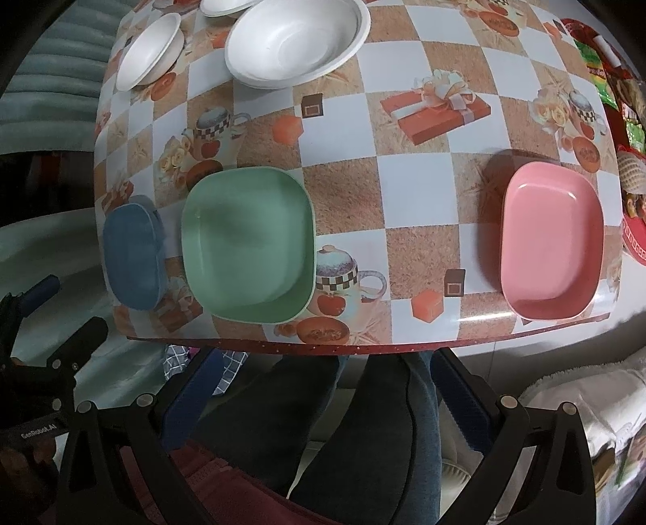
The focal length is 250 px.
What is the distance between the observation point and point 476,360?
68.3 centimetres

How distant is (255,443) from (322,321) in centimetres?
17.8

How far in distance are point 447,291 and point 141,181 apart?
14.11 inches

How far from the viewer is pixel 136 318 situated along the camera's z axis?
29.8 cm

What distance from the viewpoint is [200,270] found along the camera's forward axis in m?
0.238

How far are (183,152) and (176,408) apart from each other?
251 millimetres

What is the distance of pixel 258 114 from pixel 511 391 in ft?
3.573

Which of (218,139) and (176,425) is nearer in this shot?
(176,425)

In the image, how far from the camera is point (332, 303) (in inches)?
8.60

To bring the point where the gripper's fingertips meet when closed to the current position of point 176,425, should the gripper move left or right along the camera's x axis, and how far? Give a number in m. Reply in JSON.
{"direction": "left", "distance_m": 0.049}

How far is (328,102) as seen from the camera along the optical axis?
0.172 meters

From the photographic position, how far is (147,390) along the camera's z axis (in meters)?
0.655

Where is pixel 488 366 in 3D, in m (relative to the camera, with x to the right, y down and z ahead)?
(0.569, 0.309, 0.677)

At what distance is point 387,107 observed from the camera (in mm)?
164

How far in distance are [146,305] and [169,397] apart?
271mm

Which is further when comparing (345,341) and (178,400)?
(345,341)

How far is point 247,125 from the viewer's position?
19.2 centimetres

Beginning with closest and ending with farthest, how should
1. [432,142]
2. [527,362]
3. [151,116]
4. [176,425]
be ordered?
[176,425]
[432,142]
[151,116]
[527,362]

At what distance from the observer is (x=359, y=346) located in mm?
223

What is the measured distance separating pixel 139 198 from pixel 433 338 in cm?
36.5

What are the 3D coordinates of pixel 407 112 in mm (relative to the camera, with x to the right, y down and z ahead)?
(68, -132, 161)

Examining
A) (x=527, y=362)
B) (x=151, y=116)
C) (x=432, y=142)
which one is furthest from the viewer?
(x=527, y=362)

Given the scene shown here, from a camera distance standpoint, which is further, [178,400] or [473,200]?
[473,200]

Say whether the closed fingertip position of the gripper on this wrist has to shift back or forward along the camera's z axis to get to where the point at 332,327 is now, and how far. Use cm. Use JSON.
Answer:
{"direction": "forward", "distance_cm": 9.5}

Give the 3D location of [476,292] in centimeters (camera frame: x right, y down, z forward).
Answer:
(13.3, 1.4, 18.6)

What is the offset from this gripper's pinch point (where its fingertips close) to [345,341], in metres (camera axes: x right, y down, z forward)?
(0.019, 0.024, 0.095)

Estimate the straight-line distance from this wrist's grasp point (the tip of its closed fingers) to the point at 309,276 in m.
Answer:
0.086
